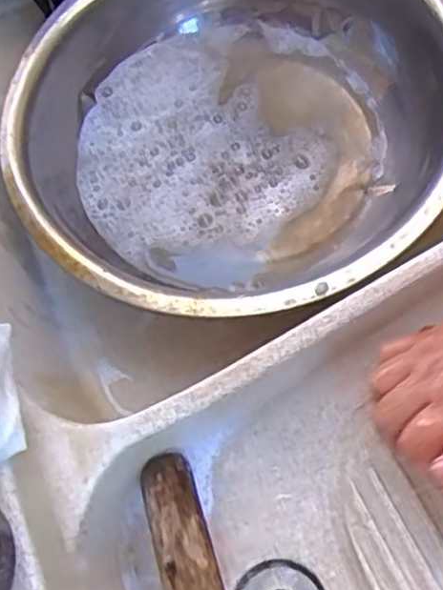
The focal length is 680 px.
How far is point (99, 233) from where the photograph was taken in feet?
2.099

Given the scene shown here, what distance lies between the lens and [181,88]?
68.8 cm

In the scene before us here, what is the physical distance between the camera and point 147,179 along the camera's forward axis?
650 mm

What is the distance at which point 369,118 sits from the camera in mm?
658

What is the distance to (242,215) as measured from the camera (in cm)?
62.7

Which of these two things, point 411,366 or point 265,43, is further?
point 265,43

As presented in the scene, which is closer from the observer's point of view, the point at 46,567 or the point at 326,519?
the point at 46,567

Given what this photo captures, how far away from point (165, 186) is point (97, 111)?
118mm

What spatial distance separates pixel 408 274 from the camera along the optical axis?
0.447 meters

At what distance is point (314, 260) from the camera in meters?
0.606

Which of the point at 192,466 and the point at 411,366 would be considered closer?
the point at 411,366

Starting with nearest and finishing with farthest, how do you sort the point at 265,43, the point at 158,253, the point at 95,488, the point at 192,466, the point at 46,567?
the point at 46,567
the point at 95,488
the point at 192,466
the point at 158,253
the point at 265,43

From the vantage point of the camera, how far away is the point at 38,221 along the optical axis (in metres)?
0.540

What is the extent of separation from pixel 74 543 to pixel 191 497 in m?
0.073

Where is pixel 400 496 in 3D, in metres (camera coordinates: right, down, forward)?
(0.116, 0.126, 0.454)

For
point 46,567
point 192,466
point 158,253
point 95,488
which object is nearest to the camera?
point 46,567

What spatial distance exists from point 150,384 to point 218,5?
0.381 m

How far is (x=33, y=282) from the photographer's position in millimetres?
595

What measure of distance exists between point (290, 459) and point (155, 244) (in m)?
0.236

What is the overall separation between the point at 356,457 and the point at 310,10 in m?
0.450

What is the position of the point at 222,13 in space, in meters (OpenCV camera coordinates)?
(0.000, -0.295, 0.674)

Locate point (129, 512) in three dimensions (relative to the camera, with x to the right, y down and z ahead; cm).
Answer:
(-5.9, 13.9, 48.4)

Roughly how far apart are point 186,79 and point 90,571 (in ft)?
1.518
